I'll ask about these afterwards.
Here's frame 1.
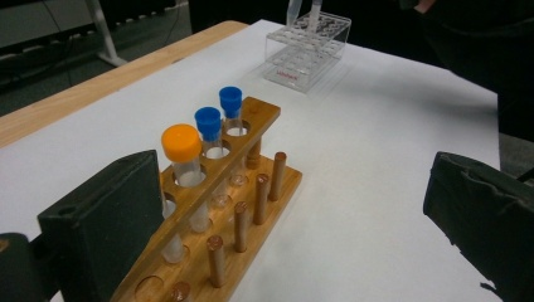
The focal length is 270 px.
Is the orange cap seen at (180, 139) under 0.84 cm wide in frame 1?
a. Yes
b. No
b
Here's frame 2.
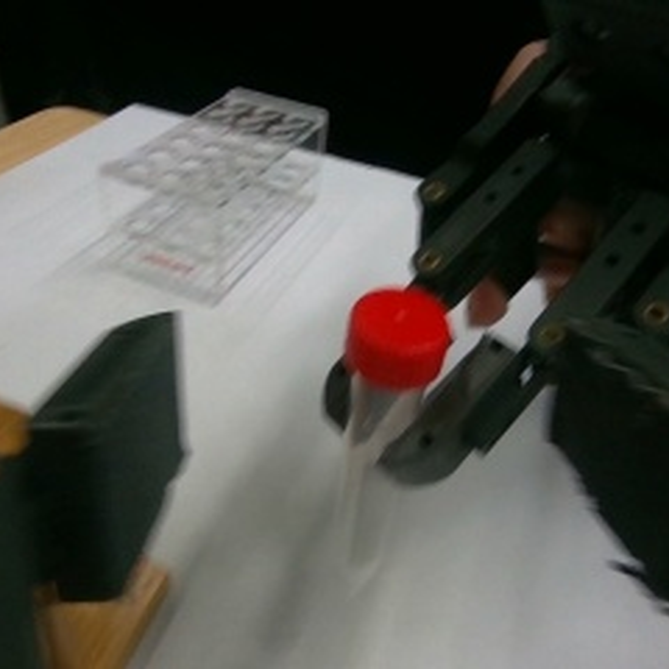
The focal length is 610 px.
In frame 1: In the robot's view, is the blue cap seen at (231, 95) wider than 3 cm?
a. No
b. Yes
a
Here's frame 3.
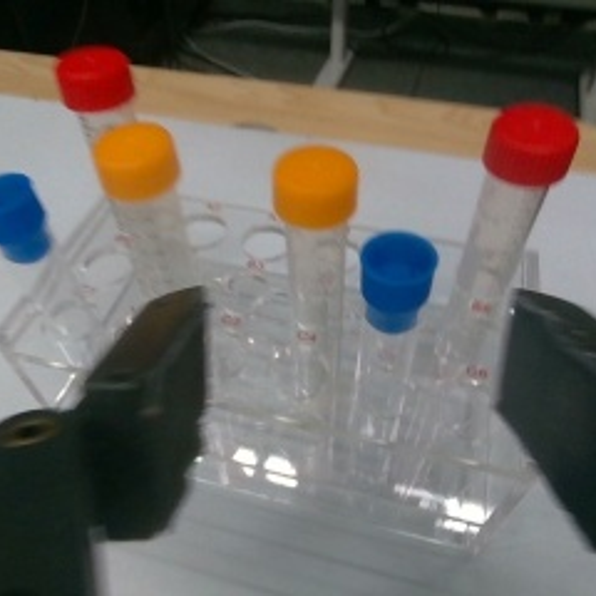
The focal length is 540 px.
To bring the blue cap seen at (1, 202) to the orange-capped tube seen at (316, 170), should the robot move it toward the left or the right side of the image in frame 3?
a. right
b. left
a
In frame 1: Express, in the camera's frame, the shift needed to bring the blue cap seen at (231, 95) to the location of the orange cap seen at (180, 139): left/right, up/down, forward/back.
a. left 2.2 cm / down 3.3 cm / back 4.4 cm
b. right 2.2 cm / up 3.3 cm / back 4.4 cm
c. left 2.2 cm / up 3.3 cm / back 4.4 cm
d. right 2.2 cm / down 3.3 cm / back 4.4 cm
a
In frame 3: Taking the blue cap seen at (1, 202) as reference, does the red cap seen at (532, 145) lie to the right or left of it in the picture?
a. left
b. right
b
